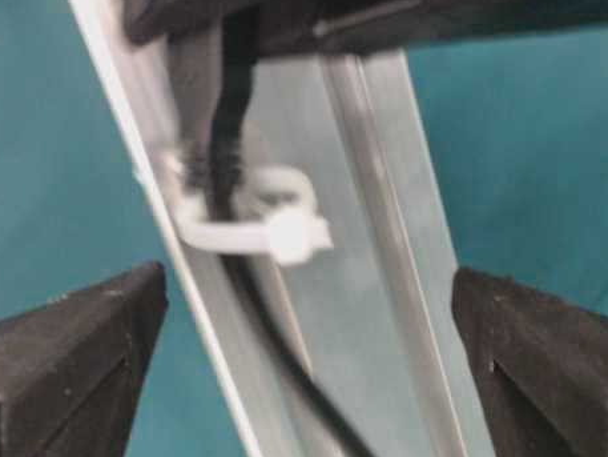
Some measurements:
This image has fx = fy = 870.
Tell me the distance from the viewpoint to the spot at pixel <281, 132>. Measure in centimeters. approx. 19.0 cm
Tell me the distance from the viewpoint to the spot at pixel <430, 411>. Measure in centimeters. approx. 22.6 cm
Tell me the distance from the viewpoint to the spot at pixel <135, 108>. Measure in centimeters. approx. 17.4 cm
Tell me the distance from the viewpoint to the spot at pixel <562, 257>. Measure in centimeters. approx. 24.4 cm
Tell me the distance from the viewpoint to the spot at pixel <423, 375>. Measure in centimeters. approx. 22.2 cm
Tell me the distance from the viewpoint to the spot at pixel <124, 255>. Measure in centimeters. approx. 20.8 cm
